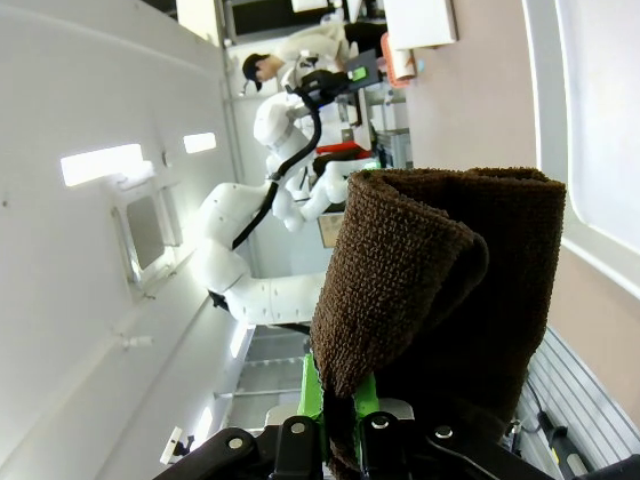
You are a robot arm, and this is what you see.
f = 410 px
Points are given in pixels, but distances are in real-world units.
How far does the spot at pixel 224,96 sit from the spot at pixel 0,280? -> approx 449 cm
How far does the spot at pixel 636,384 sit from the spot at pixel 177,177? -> approx 403 cm
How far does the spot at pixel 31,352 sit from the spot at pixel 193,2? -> approx 511 cm
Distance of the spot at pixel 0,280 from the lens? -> Estimated at 154 cm.
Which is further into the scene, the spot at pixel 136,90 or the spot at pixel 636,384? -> It would be the spot at pixel 136,90.
